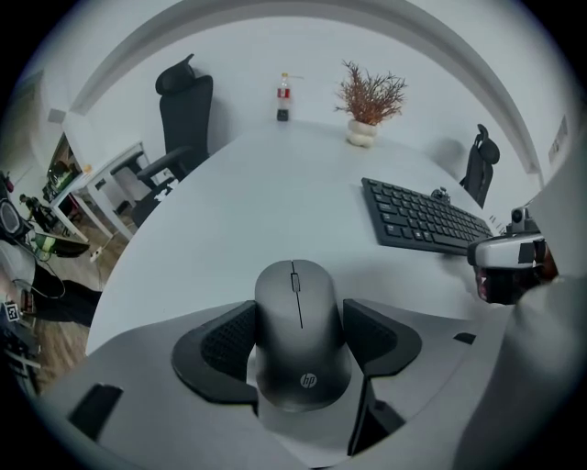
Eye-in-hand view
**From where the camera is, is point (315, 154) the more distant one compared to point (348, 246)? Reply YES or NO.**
YES.

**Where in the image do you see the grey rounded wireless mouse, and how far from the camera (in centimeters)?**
(300, 335), 7 cm

